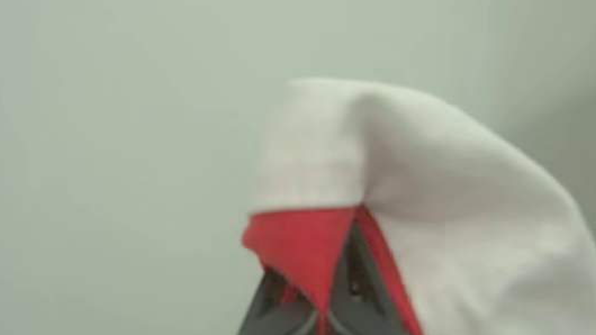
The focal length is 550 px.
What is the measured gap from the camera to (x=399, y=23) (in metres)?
0.774

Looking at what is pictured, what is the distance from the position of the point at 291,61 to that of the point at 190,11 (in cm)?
14.5

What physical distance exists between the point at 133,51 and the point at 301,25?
21.4 cm

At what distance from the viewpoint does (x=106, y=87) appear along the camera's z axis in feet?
1.853

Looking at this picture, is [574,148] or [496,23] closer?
[574,148]

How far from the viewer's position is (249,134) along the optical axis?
68.0 cm

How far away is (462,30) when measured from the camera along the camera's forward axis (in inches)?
33.40

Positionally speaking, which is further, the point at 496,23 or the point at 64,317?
the point at 496,23

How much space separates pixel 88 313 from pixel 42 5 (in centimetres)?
32.7

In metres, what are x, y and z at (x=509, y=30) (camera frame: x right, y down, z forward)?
(0.352, -0.226, 0.918)

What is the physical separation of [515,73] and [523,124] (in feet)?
0.358

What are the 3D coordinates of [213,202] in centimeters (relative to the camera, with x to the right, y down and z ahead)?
(-10.3, 4.4, 67.0)

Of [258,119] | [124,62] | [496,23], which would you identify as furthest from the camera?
[496,23]

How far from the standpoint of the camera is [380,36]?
0.761 meters

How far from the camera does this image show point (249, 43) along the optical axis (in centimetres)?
64.8

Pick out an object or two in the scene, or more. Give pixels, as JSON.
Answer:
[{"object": "white sleeve", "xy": [481, 323]}]

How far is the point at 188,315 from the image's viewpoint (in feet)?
2.240

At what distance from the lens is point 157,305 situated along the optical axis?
0.655 metres
